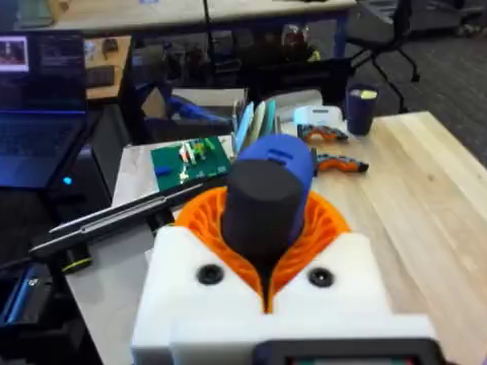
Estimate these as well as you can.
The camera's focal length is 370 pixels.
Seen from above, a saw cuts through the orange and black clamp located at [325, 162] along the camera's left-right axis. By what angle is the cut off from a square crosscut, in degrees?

78°.

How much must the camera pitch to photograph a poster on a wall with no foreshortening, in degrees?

40°.

